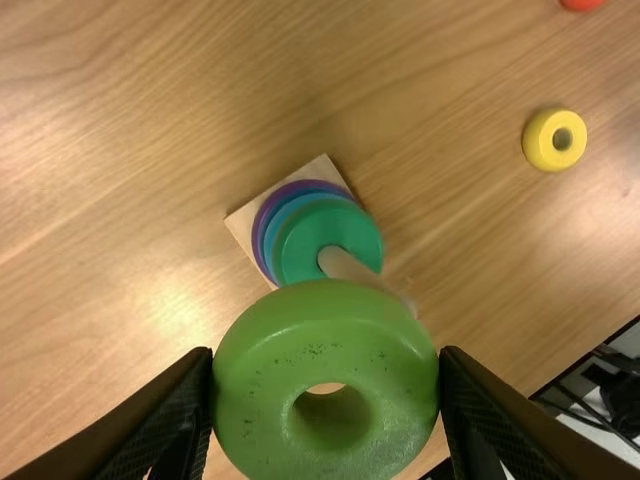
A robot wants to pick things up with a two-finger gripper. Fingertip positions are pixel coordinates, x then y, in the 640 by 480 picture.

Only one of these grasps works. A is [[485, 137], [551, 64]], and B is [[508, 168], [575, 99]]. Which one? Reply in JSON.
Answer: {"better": "B", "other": "misses"}

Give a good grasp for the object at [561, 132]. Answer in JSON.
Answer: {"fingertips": [[545, 97], [546, 184]]}

